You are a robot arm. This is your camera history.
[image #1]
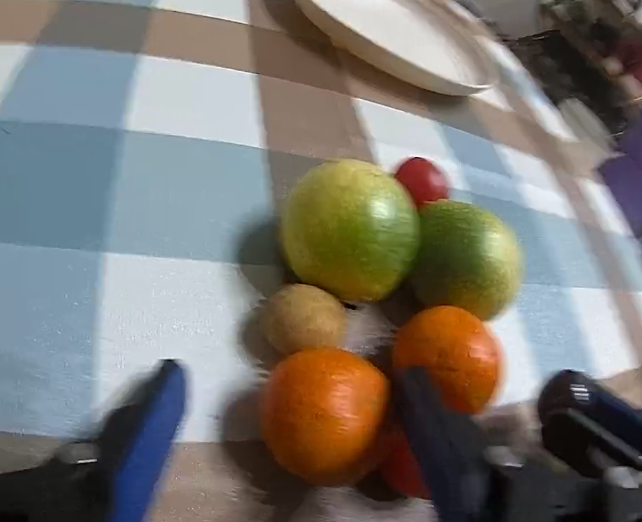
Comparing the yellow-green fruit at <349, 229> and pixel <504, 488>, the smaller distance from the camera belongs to pixel <504, 488>.
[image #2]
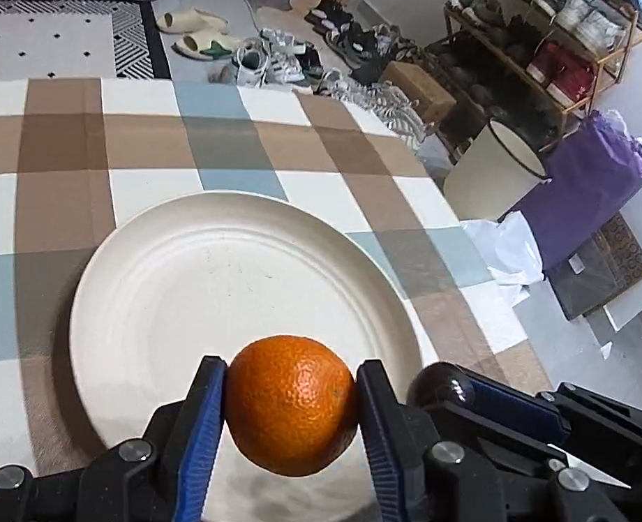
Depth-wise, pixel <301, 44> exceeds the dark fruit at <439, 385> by 42 inches.
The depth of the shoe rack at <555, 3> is 41 inches.
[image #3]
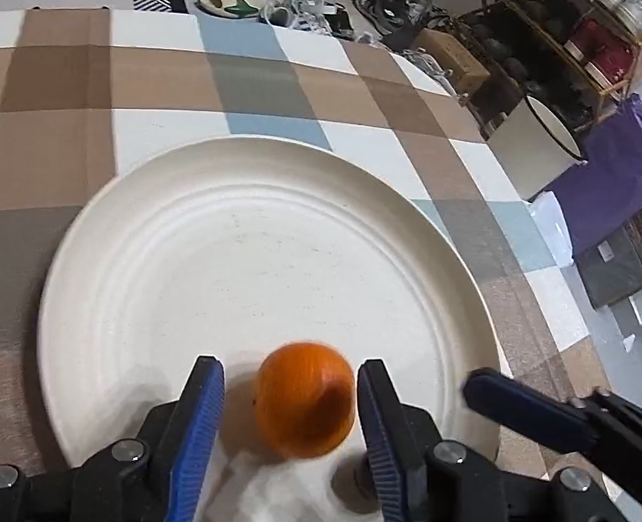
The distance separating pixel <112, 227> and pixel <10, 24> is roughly 8 inches.
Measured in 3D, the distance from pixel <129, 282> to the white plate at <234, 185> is 3 inches.
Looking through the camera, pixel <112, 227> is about 6 inches away.
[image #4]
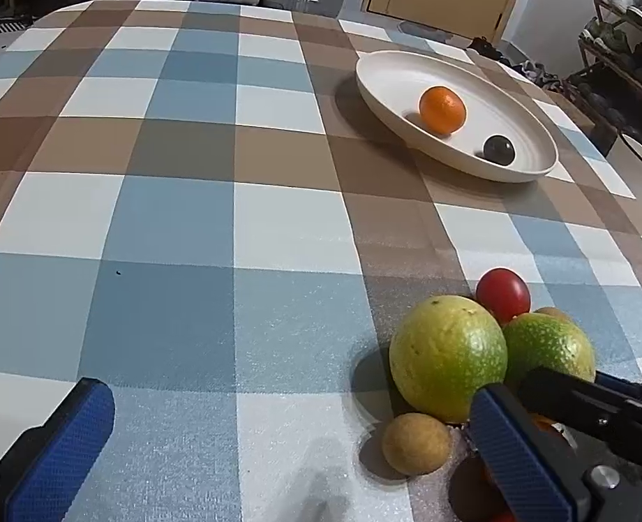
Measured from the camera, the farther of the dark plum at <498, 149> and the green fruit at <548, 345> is the dark plum.
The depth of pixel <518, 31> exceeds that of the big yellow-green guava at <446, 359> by 81 inches.
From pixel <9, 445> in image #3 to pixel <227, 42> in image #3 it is 11 inches.
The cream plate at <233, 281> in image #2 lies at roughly 10 inches from the camera.
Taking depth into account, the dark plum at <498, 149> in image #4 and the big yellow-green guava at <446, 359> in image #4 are 9 inches apart.
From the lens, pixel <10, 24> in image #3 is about 8 inches away.
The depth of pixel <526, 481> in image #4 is 3 inches.
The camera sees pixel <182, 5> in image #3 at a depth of 41 inches.
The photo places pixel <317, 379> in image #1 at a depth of 4 inches.
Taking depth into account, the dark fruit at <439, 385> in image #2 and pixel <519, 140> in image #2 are 50 inches apart.
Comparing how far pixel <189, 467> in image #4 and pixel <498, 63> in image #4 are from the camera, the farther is pixel <498, 63> in image #4.
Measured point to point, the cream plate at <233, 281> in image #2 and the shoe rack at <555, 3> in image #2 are 56 inches apart.
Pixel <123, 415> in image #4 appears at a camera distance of 6 inches.
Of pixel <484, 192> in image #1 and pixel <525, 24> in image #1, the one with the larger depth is pixel <525, 24> in image #1.
